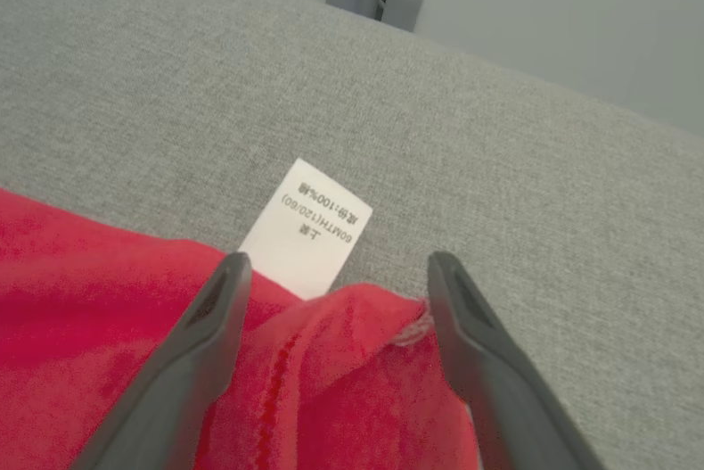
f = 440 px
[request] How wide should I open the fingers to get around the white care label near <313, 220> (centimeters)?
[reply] 2.5 cm
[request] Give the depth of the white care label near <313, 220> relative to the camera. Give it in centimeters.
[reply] 11.4 cm
